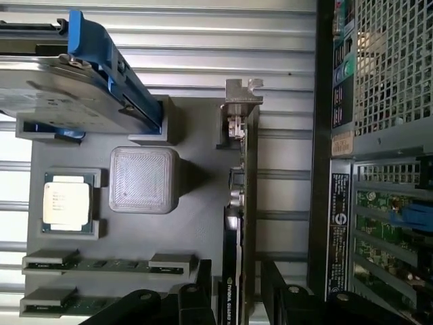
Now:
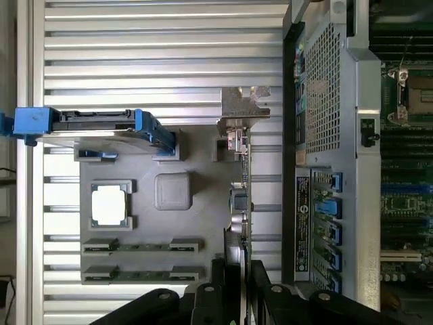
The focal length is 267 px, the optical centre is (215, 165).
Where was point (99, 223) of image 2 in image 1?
[53, 228]
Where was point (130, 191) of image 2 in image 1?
[97, 185]
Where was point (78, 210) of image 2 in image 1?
[27, 209]
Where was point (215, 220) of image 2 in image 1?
[213, 230]
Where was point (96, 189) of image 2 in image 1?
[51, 179]
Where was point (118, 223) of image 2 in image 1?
[79, 229]
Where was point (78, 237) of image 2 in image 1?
[25, 246]
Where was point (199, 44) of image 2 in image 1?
out of view
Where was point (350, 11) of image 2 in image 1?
out of view
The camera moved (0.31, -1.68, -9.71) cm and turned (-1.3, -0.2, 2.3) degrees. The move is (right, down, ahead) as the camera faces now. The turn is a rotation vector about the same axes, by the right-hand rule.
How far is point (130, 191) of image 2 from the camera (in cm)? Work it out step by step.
Same point in image 1: (97, 185)
Lens distortion: small
Without the rotation = (97, 185) rotated by (1.3, 0.2, -2.3) degrees = (99, 184)
Parallax in x = 99 - 130 = -31 px
Pixels from centre = 99 - 215 = -116 px
Depth = (focal length * move right - pixels from centre * move ahead) / parallax = (267 * 0.31 - (-116) * (-9.71)) / (-31) = (82.77 - 1126.36) / (-31) = -1043.59 / (-31) = 33.7 cm
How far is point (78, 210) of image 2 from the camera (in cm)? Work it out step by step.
Same point in image 1: (27, 209)
Lens distortion: small
Without the rotation = (27, 209) rotated by (1.3, 0.2, -2.3) degrees = (31, 210)
Parallax in x = 31 - 78 = -47 px
Pixels from centre = 31 - 215 = -184 px
Depth = (focal length * move right - pixels from centre * move ahead) / parallax = (267 * 0.31 - (-184) * (-9.71)) / (-47) = (82.77 - 1786.64) / (-47) = -1703.87 / (-47) = 36.3 cm
